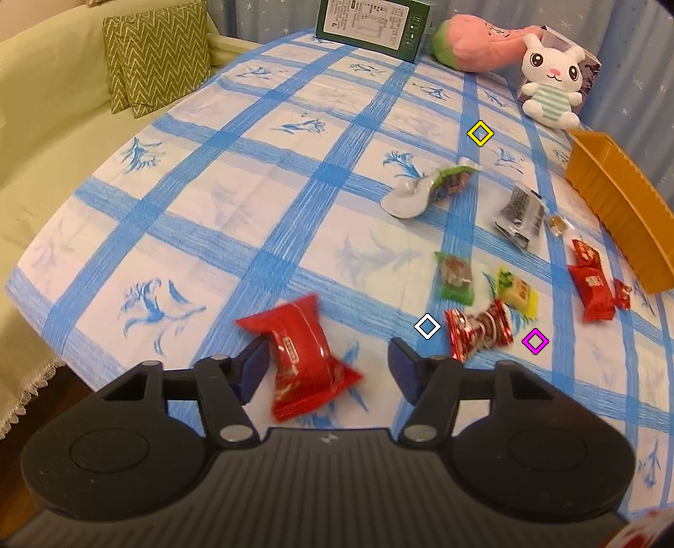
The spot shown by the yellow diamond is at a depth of fourteen inches.
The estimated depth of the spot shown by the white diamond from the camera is eight inches.
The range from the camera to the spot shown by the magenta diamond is eight inches.
